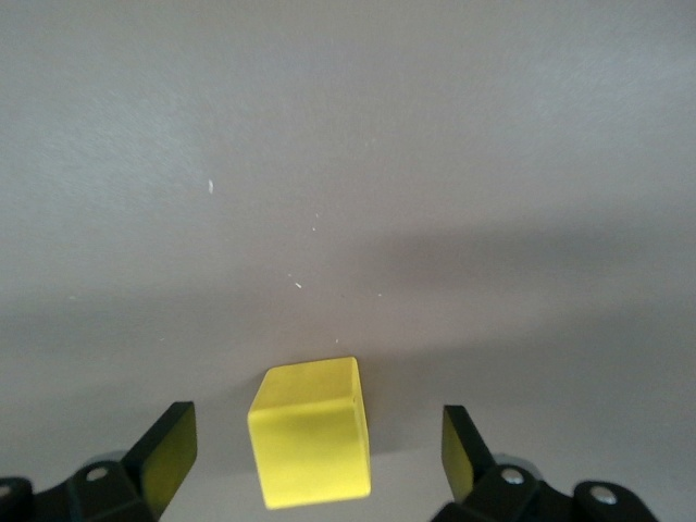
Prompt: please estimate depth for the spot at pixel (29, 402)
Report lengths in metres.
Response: 0.236

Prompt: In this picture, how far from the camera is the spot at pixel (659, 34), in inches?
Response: 7.8

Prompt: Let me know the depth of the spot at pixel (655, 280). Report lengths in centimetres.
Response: 21.9

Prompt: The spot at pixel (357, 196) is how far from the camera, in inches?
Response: 8.4

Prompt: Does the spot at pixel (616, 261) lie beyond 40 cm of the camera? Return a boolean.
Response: false

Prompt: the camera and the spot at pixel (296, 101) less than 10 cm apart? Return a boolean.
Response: false

